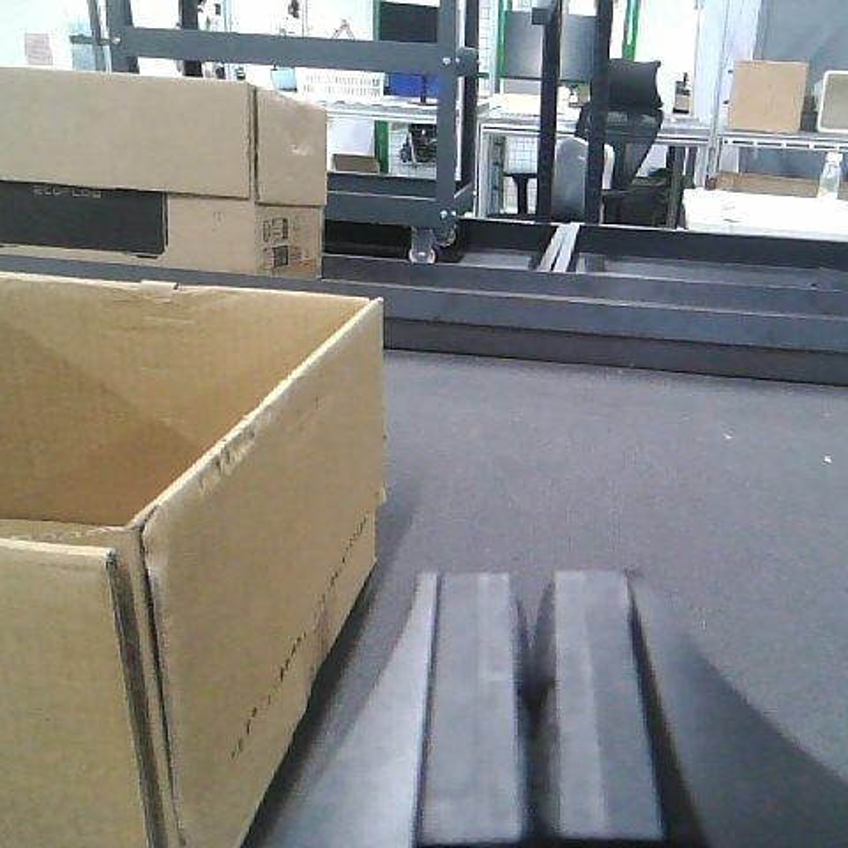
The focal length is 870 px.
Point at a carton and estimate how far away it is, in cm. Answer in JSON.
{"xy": [198, 175], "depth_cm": 103.8}
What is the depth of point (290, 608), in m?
0.42
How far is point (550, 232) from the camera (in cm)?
188.8
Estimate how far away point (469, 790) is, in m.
0.07
